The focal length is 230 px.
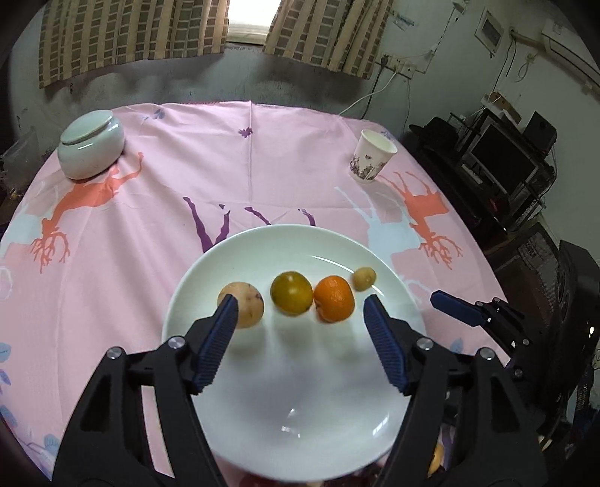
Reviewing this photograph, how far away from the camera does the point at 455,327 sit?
0.258 meters

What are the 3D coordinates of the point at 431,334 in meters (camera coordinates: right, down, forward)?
(0.172, 0.126, 0.246)

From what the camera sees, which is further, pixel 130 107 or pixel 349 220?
pixel 130 107

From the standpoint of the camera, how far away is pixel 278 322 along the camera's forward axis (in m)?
0.212

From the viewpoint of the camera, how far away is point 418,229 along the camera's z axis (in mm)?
358

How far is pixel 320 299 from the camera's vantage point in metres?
0.206

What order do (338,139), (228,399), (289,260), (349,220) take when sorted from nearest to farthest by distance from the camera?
(228,399) → (289,260) → (349,220) → (338,139)

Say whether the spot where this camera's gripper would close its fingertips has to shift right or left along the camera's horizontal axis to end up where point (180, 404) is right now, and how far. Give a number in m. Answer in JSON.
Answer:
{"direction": "left", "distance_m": 0.034}

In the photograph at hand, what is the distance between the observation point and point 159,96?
71.9 cm

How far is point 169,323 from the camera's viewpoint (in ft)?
0.513

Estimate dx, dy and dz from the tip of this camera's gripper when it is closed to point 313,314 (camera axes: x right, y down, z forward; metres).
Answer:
(0.014, 0.043, 0.095)

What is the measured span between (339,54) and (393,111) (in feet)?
1.785

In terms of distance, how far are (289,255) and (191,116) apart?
0.392 meters

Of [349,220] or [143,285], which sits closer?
[143,285]

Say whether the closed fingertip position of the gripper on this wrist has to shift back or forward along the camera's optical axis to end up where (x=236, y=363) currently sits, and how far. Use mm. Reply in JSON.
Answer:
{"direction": "forward", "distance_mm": 47}

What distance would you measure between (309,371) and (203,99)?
3.464 feet

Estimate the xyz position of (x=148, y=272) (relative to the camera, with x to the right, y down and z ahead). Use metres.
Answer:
(-0.160, 0.036, 0.203)

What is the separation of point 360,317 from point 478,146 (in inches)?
59.44

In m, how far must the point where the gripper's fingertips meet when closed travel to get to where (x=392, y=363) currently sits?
0.068

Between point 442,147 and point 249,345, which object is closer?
point 249,345

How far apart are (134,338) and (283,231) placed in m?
0.194

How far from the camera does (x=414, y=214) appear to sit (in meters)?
0.379

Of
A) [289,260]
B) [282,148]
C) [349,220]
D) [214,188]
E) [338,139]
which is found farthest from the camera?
[338,139]

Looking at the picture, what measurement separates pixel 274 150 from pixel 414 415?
1.366ft

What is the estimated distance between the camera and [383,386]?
0.625ft

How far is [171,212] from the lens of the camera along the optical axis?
0.851 ft

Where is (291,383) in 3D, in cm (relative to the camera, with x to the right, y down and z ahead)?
(-0.8, 13.1, 17.9)
